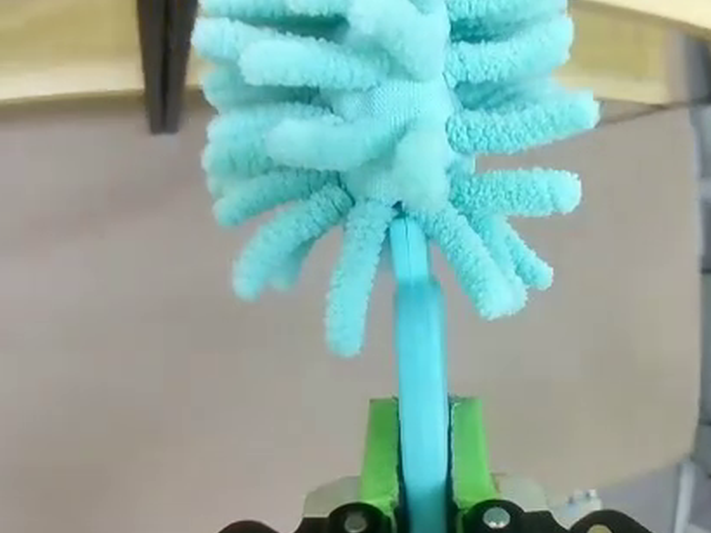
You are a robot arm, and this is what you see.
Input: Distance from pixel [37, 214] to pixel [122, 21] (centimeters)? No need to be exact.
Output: 21 centimeters
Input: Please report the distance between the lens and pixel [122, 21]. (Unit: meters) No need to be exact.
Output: 0.36 meters
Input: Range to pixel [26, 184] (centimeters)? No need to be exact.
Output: 49 centimeters
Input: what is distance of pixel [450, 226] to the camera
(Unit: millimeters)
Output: 118 millimeters
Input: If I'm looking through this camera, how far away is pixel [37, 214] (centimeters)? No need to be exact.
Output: 49 centimeters
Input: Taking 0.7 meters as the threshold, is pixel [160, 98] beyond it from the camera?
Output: no
